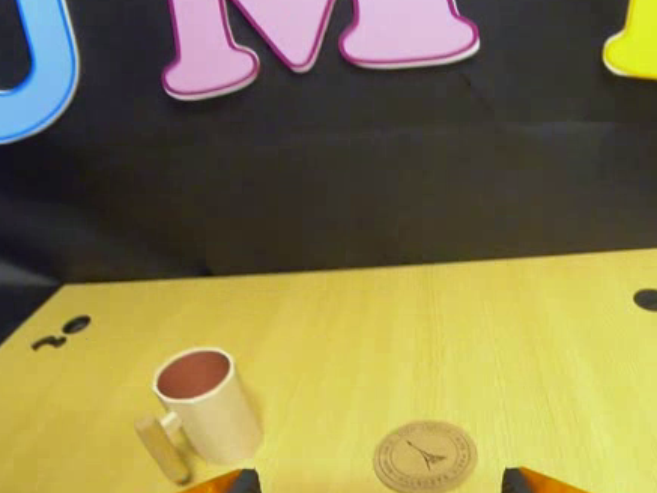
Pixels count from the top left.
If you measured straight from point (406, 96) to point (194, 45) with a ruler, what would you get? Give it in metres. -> About 0.252 m, straight-line.
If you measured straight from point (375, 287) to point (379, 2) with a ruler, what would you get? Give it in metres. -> About 0.420 m, straight-line.
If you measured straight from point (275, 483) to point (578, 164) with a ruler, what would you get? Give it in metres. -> About 0.537 m, straight-line.
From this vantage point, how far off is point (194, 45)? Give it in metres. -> 0.493 m, roughly.
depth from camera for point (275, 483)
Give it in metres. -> 0.379 m, roughly.
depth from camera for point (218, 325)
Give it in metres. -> Depth: 0.639 m.
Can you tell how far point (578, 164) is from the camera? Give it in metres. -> 0.548 m from the camera.
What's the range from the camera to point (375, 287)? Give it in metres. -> It's roughly 0.668 m from the lens.
